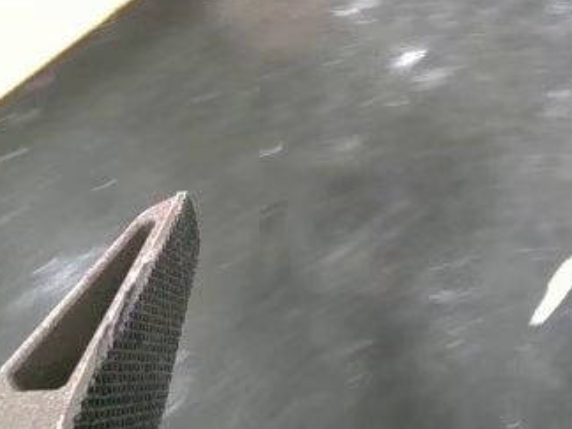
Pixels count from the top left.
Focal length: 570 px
Tell me the distance between the camera and the surface at (348,364). I need it in cm. 22.1 centimetres.
Is the surface at (13,177) less than 10 centimetres away from where the picture was taken? Return a boolean. False
What's the camera's distance to the surface at (353,385), in cm? 21.9 centimetres.
